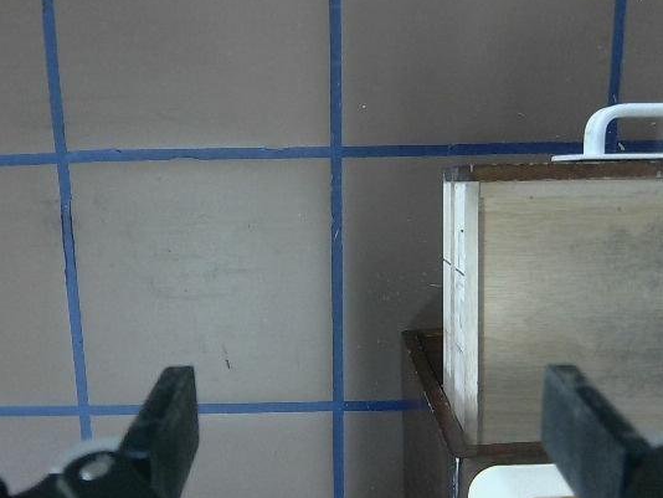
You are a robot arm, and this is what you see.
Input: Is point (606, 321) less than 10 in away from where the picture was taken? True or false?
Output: false
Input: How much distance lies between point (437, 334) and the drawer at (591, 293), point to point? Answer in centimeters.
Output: Measured in 3D, the distance from point (437, 334) to the drawer at (591, 293) is 15.2 cm.
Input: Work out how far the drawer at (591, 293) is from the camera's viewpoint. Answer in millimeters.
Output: The drawer at (591, 293) is at a depth of 397 mm.
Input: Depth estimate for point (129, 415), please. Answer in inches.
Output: Seen from the camera, point (129, 415) lies at a depth of 21.4 in.
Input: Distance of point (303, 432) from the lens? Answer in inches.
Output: Relative to the camera, point (303, 432) sits at a depth of 21.6 in.
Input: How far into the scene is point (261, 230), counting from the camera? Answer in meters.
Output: From the viewpoint of this photo, point (261, 230) is 0.512 m away.
